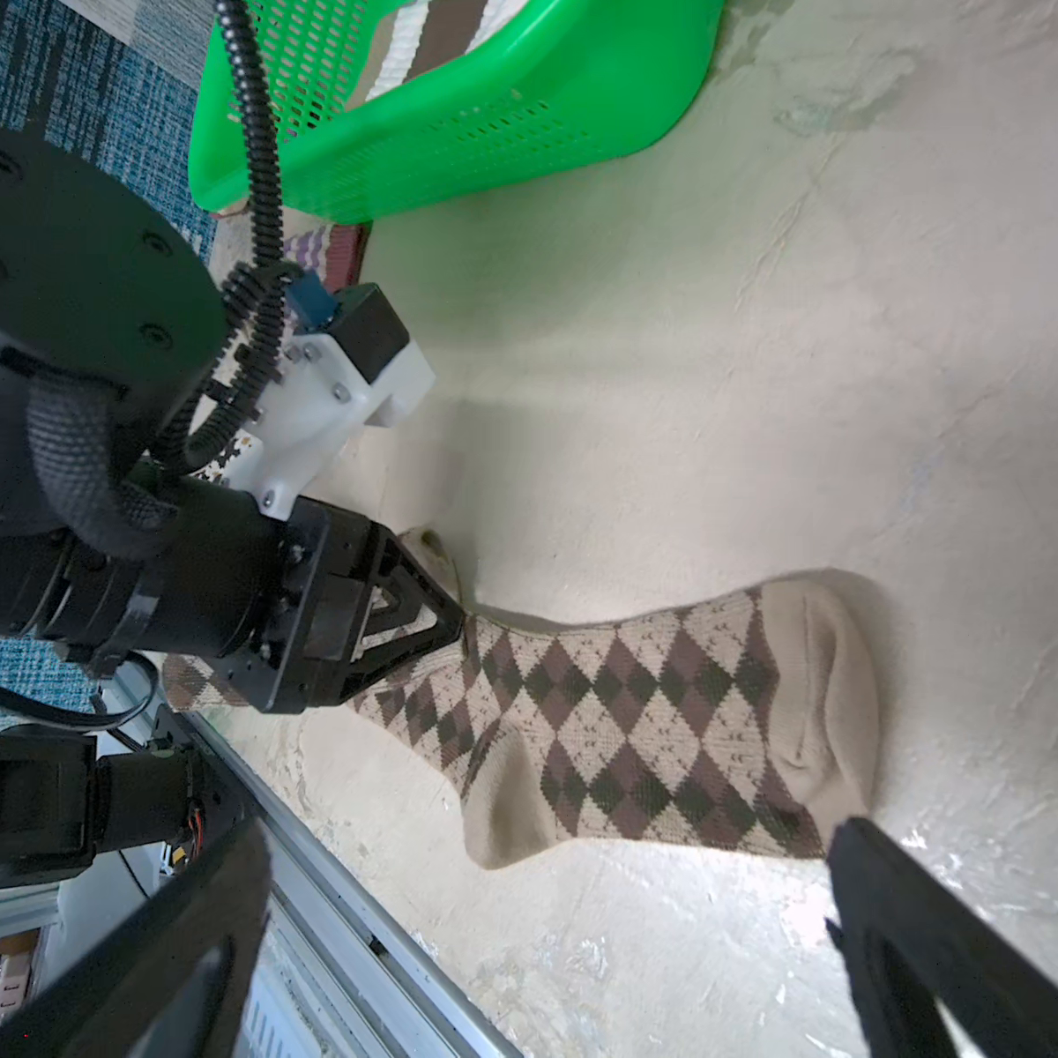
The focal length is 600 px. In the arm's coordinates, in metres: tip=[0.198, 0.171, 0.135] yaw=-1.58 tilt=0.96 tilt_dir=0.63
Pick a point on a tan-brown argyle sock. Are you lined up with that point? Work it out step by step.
Tan-brown argyle sock: pixel (685, 725)
Going straight down, the gripper lands at: (806, 779)
Error right in the picture ≈ -0.043 m
Error up in the picture ≈ 0.014 m
Picture right, in the arm's axes = (cos(yaw), sin(yaw)) = (cos(-1.58), sin(-1.58)) = (-0.009, -1.000)
Picture up, in the arm's axes = (-sin(yaw), cos(yaw)) = (1.000, -0.009)
Move = error right × picture right + error up × picture up = -0.043 × (-0.009, -1.000) + 0.014 × (1.000, -0.009) = (0.014, 0.043) m
Goal = tip + move = (0.198, 0.171) + (0.014, 0.043) = (0.212, 0.214) m
Length of the move = √(0.014² + 0.043²) = 0.045 m
Lined up (within 0.02 m)? 0.045 ≥ 0.02, so no
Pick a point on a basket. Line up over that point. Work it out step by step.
Basket: pixel (579, 82)
Going straight down, the gripper lands at: (806, 779)
Error right in the picture ≈ -0.037 m
Error up in the picture ≈ 0.225 m
Picture right, in the arm's axes = (cos(yaw), sin(yaw)) = (cos(-1.58), sin(-1.58)) = (-0.009, -1.000)
Picture up, in the arm's axes = (-sin(yaw), cos(yaw)) = (1.000, -0.009)
Move = error right × picture right + error up × picture up = -0.037 × (-0.009, -1.000) + 0.225 × (1.000, -0.009) = (0.225, 0.035) m
Goal = tip + move = (0.198, 0.171) + (0.225, 0.035) = (0.423, 0.206) m
Length of the move = √(0.225² + 0.035²) = 0.228 m
Lined up before the move (within 0.02 m)? 0.228 ≥ 0.02, so no
